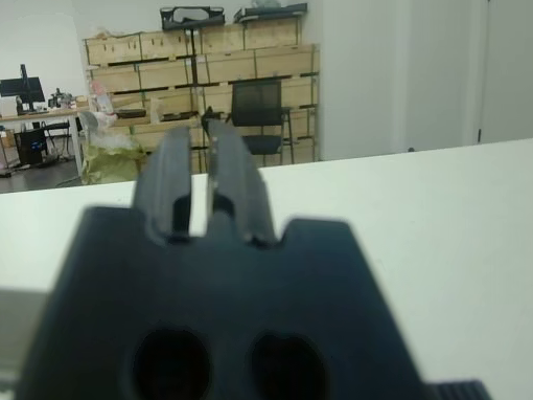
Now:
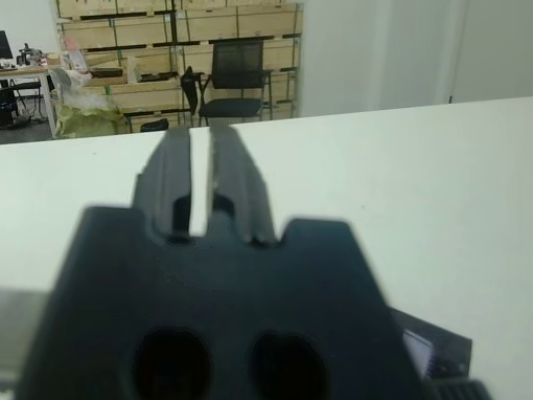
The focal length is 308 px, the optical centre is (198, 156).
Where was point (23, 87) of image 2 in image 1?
[53, 127]
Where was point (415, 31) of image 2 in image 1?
[435, 67]
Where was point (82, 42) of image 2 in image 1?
[108, 86]
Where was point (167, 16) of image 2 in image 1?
[188, 60]
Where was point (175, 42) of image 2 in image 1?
[195, 84]
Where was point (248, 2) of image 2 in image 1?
[265, 45]
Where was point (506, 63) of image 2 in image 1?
out of view
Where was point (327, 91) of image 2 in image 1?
[348, 127]
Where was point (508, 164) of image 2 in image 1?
[530, 213]
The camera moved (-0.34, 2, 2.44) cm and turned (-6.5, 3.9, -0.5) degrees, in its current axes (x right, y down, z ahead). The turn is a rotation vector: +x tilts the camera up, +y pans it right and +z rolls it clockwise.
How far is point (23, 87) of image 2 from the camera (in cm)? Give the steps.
Match in image 1: (53, 127)
Lens distortion: small
Without the rotation = (53, 127) rotated by (6.5, -3.9, 0.5) degrees = (24, 88)
Disparity in x = 24 − 23 = 1 px, too small to triangulate
Depth ≈ 379.0 cm
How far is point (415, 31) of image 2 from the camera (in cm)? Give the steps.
Match in image 1: (435, 67)
Lens distortion: small
Without the rotation = (435, 67) rotated by (6.5, -3.9, 0.5) degrees = (412, 35)
Disparity in y = 35 − 31 = 4 px, too small to triangulate
Depth ≈ 247.7 cm
